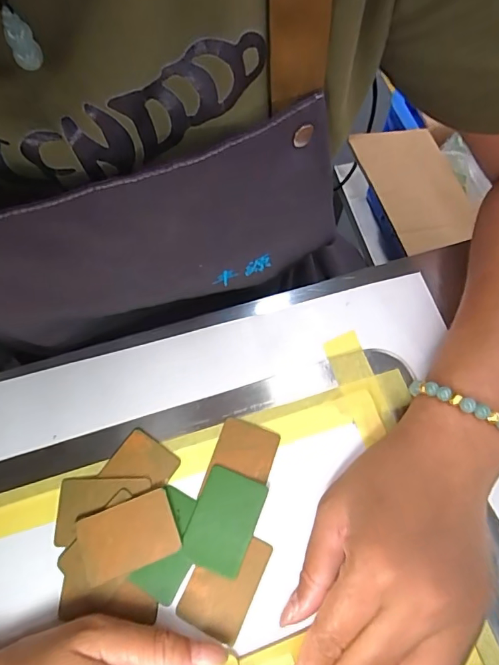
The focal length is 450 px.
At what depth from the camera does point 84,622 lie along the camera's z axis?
0.700ft

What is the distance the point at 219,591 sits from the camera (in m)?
0.24

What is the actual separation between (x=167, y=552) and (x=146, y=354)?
12.1 cm

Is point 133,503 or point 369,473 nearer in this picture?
point 369,473

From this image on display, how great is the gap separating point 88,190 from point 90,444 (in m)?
0.20

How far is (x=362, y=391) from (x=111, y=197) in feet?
0.60

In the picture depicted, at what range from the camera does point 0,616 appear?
23.9 cm

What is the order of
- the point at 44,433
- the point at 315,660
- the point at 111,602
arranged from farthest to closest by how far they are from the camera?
the point at 44,433, the point at 111,602, the point at 315,660

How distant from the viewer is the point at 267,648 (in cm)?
22.9

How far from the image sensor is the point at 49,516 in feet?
0.84

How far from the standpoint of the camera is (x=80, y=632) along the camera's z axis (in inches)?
8.19

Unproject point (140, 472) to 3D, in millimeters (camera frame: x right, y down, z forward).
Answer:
(-63, 81, 262)

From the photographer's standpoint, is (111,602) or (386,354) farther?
(386,354)

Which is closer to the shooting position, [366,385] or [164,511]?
[164,511]

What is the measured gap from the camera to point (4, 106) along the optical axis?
17.3cm

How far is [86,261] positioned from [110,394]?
10.0 centimetres

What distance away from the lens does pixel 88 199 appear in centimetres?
19.9

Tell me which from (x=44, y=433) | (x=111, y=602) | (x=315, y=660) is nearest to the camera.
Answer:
(x=315, y=660)

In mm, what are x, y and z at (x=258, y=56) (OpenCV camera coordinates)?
(4, -122, 200)

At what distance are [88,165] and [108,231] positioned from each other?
3.0 cm

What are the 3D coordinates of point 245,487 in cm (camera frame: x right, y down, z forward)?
(-0.2, 8.9, 26.1)

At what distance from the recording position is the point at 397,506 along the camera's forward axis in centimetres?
20.6
